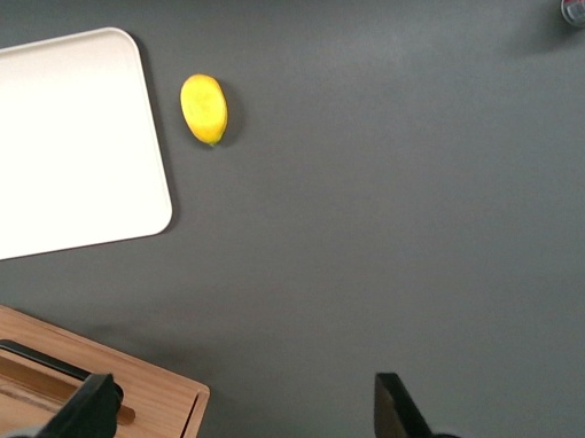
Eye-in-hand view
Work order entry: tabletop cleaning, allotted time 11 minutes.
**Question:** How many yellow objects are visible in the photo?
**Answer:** One yellow object

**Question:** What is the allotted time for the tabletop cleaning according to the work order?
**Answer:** 11 minutes

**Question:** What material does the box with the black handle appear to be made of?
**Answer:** It appears to be made of wood.

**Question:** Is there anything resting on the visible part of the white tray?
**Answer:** No, the visible part of the white tray is empty.

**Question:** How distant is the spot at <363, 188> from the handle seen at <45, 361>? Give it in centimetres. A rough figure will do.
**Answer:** The direct distance between the handle seen at <45, 361> and the spot at <363, 188> works out to 45 cm.

